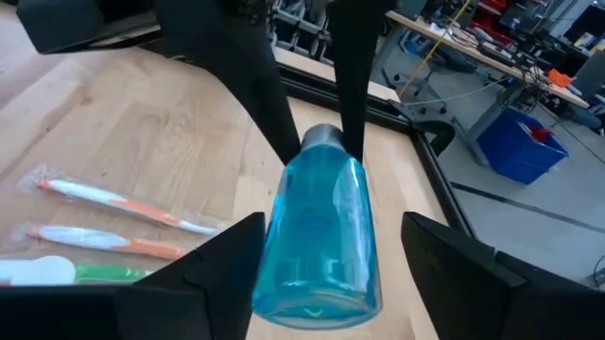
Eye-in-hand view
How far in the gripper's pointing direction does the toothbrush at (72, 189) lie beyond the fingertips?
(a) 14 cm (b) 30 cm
a

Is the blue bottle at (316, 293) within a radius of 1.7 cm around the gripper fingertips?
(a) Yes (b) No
b

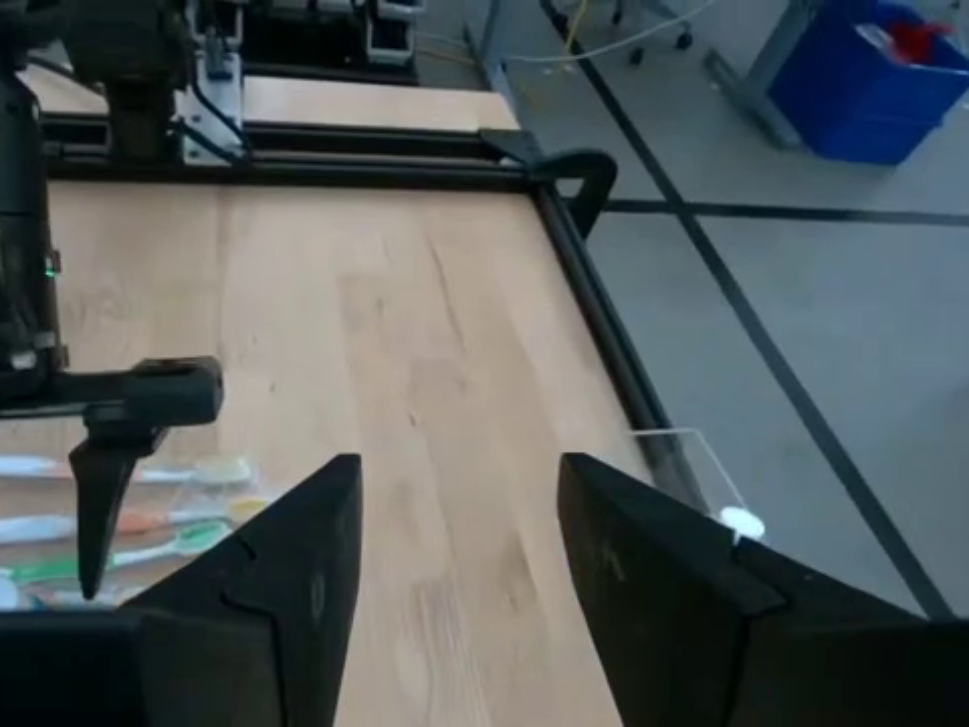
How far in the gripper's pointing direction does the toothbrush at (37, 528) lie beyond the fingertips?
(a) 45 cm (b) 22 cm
b

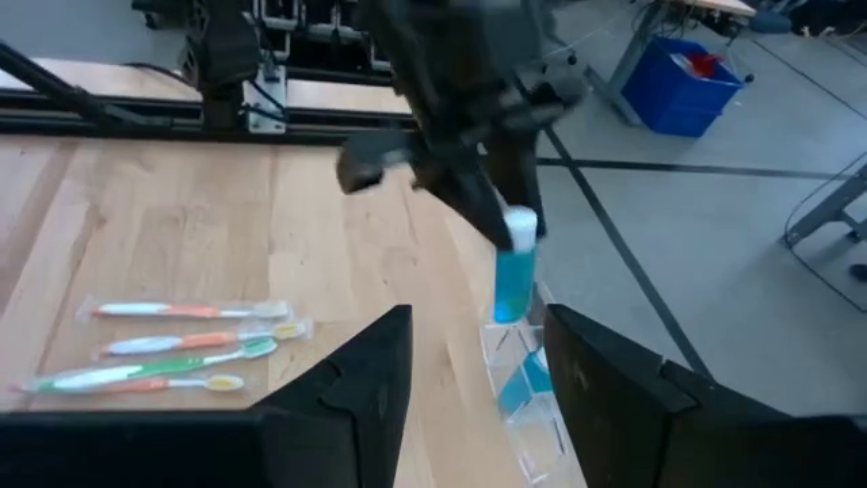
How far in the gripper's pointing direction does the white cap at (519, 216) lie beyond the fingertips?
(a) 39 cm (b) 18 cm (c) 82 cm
b

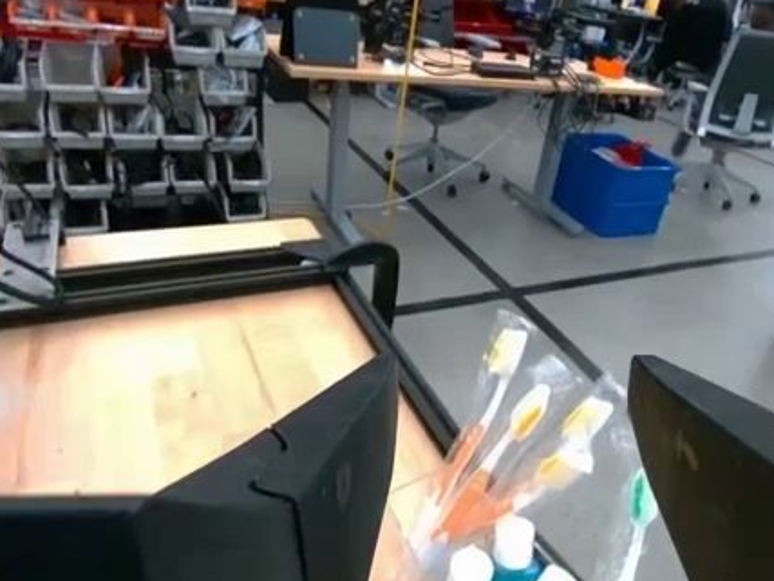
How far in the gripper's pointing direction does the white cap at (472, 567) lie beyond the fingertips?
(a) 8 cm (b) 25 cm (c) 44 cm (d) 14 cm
d

